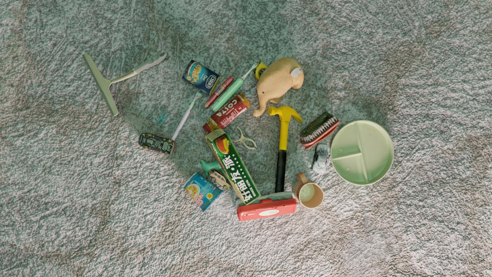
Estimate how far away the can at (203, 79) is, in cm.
115.9
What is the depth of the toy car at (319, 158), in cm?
122.2
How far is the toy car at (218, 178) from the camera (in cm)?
117.0
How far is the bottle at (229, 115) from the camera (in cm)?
117.7
